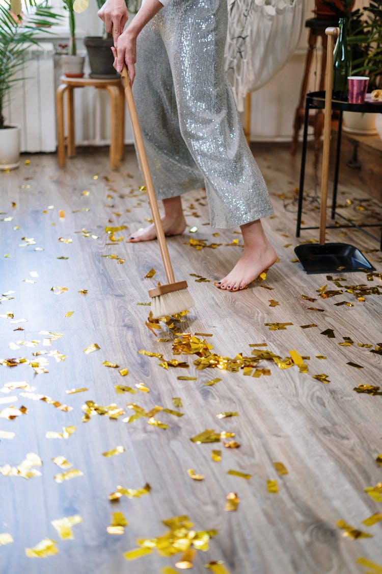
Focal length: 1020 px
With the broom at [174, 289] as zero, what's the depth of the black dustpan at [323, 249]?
Roughly 0.73m.
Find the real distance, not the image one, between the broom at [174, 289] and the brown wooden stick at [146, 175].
Close to 0.39m.
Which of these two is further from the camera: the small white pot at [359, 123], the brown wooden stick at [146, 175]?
The small white pot is further.
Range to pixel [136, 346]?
Looks like 3.20m.
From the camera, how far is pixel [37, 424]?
Estimated at 2.81m.
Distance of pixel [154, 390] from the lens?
I'd estimate 2.97m.
